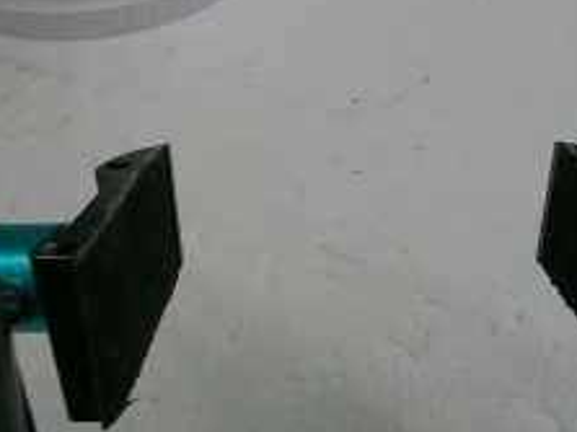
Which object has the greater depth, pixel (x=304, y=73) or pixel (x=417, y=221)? Pixel (x=304, y=73)
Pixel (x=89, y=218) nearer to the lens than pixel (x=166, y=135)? Yes
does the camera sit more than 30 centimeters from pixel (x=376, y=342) No
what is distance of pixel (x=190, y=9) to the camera 28.5 centimeters
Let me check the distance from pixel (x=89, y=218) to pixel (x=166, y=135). 14.4 centimeters
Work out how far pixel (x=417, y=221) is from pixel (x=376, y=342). 4.9 centimeters
